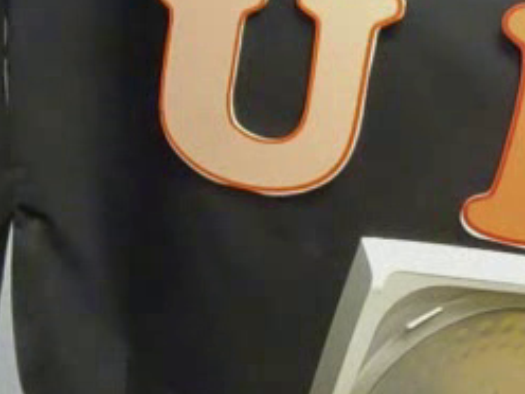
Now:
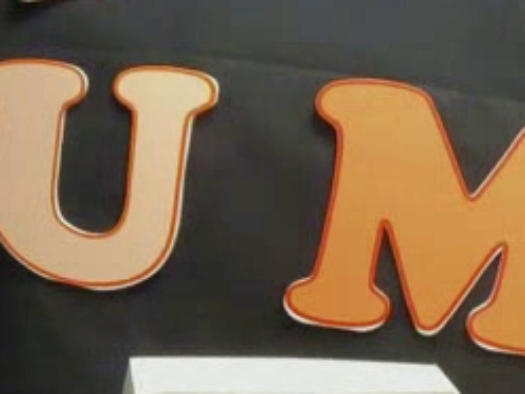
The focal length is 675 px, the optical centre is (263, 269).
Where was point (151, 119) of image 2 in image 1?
[335, 29]
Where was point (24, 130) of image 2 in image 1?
[201, 36]
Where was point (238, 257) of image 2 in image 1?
[415, 169]
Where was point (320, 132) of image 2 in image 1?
[506, 51]
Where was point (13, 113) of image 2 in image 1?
[190, 19]
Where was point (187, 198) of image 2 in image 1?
[368, 107]
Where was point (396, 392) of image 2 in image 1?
out of view
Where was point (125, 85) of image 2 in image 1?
out of view
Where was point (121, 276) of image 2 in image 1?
[296, 182]
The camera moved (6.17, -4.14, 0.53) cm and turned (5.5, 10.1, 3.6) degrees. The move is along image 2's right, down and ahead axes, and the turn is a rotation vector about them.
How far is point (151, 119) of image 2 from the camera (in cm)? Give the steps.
Match in image 1: (335, 29)
Lens distortion: too large to triangulate
Estimated depth: about 72.9 cm
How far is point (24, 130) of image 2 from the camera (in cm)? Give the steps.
Match in image 1: (201, 36)
Lens distortion: too large to triangulate
Estimated depth: about 76.7 cm
